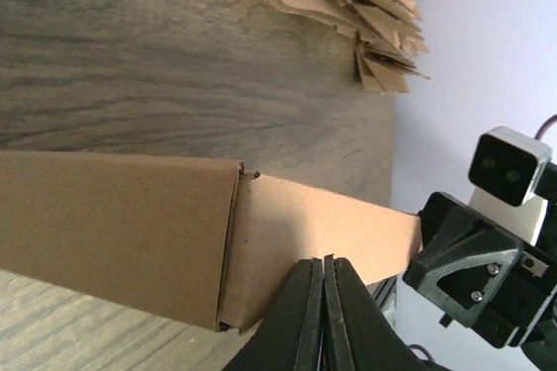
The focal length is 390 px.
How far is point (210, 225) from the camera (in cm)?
7.7
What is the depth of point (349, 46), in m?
0.47
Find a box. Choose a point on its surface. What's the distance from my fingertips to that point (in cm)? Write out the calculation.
Where the fingertips would meet: at (323, 281), depth ≈ 9.5 cm
Box: at (194, 240), depth ≈ 7.8 cm
Forward = object depth - fingertip depth = 7.8 - 9.5 = -1.7 cm
Right of the fingertips ≈ -2.6 cm
Down from the fingertips ≈ -1.4 cm
Total distance = √(forward² + right² + down²) = √((-1.7)² + (-2.6)² + (-1.4)²) = 3.4 cm
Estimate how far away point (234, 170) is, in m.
0.08
